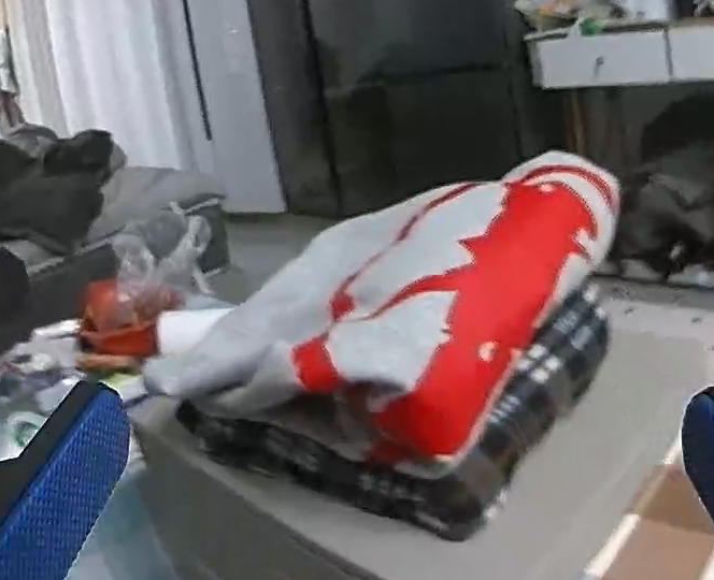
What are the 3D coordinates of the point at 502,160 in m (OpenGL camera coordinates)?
(0.462, 0.407, -2.043)

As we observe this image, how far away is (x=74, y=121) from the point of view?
291.4 centimetres

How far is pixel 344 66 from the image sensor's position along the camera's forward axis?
8.056ft

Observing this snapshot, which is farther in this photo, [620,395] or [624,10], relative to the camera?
[624,10]

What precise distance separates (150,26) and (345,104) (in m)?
1.33

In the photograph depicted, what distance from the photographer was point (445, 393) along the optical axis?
11.92 inches

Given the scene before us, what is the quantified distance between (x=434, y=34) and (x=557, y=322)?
1861 mm

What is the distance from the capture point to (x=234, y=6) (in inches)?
107.49

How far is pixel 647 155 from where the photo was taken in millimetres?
1858

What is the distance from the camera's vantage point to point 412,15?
2081 millimetres

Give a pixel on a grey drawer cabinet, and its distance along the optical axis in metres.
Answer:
(390,579), 0.323 metres

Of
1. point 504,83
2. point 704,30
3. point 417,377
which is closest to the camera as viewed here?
point 417,377

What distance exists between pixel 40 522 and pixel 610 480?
34.4 cm

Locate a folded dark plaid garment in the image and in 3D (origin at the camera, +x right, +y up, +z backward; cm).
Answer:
[496, 418], at (7.3, -7.0, -34.7)

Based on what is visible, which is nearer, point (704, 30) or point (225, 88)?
point (704, 30)

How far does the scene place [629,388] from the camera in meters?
0.44

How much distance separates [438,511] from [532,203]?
0.634ft

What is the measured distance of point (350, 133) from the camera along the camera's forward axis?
2564 mm

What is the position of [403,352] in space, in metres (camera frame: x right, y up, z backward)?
(0.021, -0.029, -0.302)
